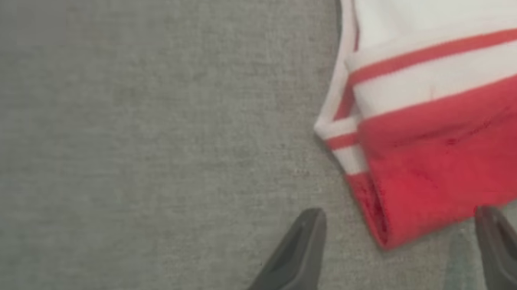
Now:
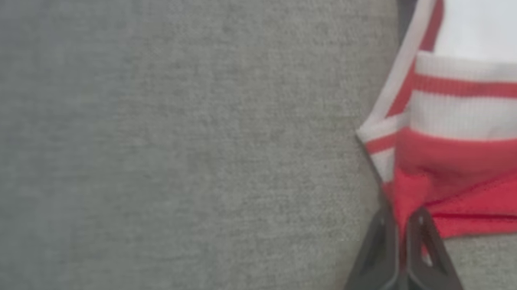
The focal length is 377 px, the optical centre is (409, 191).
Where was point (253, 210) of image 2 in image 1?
[171, 139]
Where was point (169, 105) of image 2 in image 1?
[105, 47]
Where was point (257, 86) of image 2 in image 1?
[188, 35]
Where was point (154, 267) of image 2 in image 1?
[76, 182]
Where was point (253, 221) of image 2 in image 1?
[171, 149]
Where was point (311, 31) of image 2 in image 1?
out of view
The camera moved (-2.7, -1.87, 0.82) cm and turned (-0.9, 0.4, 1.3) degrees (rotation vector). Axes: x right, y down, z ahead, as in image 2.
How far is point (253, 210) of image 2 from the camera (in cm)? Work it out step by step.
Same point in image 1: (171, 139)
Lens distortion: small
With the camera's turn undone = (171, 139) rotated by (0.9, -0.4, -1.3) degrees = (166, 138)
Shift in x = 166 - 253 = -87 px
Pixels from centre = 166 - 409 = -243 px
Depth = (focal length * move right - pixels from centre * move ahead) / shift = (377 * (-2.7) - (-243) * 0.82) / (-87) = (-1017.9 - (-199.26)) / (-87) = -818.64 / (-87) = 9.4 cm
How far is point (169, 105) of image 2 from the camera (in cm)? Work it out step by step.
Same point in image 1: (105, 47)
Lens distortion: too large to triangulate
Estimated depth: about 9.2 cm
